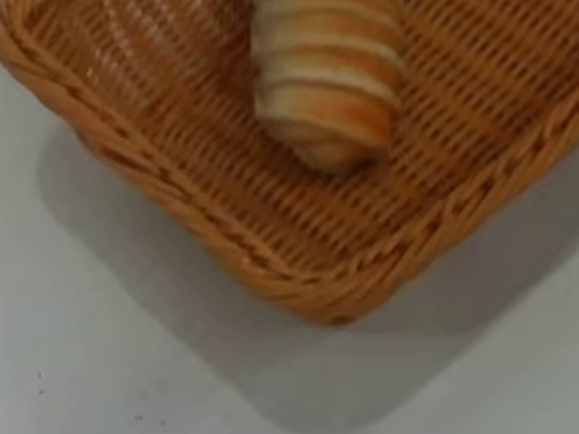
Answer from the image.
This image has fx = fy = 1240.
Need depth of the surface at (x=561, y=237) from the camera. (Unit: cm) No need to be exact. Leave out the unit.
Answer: 51
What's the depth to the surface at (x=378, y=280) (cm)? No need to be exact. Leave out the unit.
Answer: 40
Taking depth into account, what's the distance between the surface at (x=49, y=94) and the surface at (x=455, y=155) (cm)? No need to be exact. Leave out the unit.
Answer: 17
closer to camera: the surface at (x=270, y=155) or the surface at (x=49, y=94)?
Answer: surface at (x=49, y=94)
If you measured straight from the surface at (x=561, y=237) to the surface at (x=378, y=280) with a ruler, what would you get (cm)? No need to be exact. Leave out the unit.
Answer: 14
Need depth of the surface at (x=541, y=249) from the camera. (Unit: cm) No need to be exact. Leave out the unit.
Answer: 51
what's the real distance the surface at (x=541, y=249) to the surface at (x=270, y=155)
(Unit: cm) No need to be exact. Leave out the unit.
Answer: 12
